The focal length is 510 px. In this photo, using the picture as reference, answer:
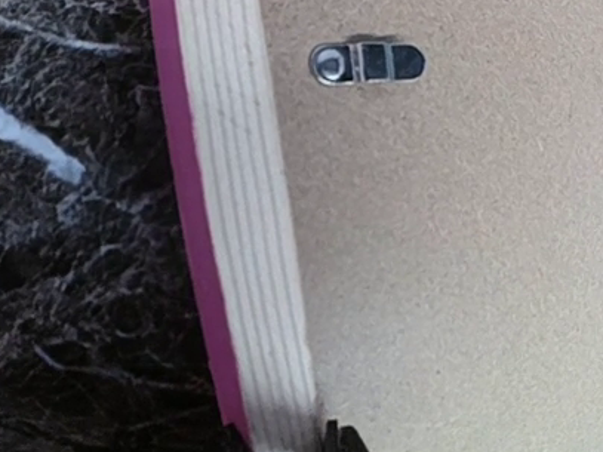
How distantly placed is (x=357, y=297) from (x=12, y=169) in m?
0.072

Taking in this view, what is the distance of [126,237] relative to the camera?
91 mm

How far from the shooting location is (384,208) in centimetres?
10.7

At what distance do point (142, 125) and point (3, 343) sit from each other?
0.162ft

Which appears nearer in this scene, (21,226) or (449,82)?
(21,226)

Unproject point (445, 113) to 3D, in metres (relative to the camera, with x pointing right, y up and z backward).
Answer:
(0.033, 0.025, -0.112)

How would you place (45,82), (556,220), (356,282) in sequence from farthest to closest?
(556,220) → (356,282) → (45,82)

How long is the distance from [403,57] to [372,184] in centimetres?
2.9

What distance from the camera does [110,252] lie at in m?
0.090

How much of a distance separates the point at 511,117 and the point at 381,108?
4.0 centimetres

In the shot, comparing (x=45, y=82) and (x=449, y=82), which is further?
(x=449, y=82)

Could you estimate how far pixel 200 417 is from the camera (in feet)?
0.335

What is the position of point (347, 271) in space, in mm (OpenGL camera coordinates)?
(9, -9, -104)

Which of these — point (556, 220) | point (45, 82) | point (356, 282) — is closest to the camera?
point (45, 82)

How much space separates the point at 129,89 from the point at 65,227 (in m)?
0.028

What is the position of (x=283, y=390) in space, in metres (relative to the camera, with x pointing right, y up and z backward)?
(-0.003, -0.029, -0.087)

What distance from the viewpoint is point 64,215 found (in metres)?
0.085

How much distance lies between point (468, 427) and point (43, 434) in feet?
0.339

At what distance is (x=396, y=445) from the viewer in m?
0.115

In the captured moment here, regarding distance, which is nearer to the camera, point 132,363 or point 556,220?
point 132,363

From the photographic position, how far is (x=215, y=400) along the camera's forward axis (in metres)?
0.103

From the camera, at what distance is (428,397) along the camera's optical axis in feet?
0.384

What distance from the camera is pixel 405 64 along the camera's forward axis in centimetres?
10.6
